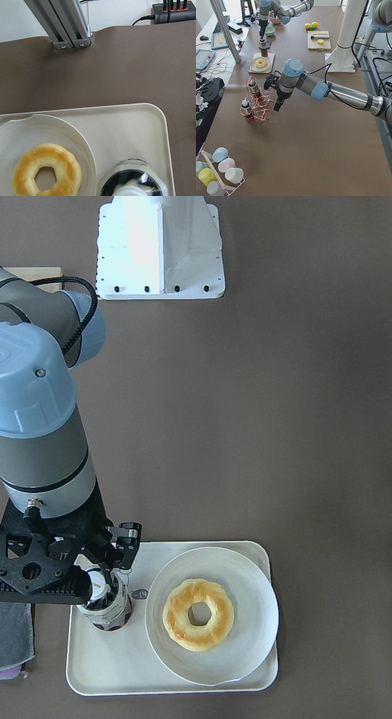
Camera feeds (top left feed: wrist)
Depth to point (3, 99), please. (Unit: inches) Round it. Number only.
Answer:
16
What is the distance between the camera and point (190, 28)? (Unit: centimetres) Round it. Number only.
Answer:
39
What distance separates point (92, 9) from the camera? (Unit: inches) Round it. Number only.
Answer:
22
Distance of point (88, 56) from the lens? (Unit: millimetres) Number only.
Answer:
404
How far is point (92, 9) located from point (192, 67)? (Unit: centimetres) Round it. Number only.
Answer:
30
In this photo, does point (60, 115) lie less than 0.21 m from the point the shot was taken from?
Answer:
No.
